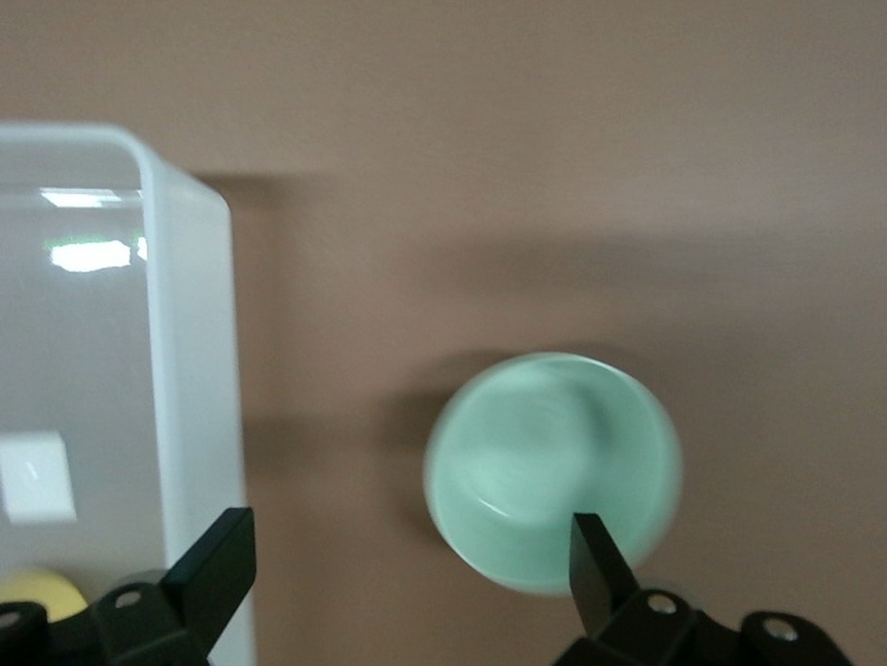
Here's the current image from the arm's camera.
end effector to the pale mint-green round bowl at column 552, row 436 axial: 13.5 cm
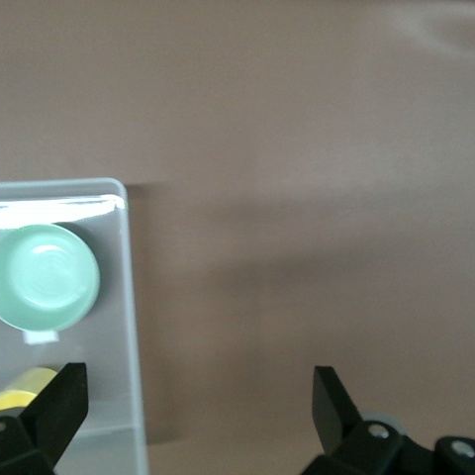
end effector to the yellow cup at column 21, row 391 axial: 20.8 cm
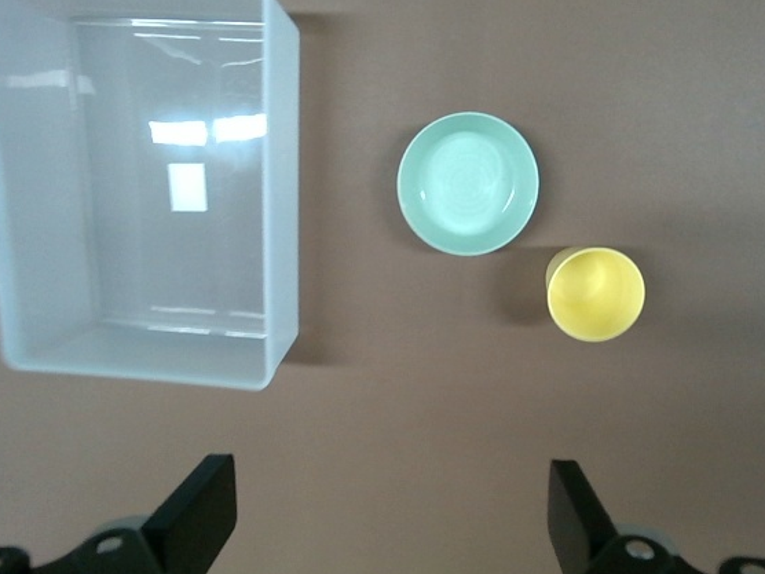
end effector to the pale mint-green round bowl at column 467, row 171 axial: 34.3 cm
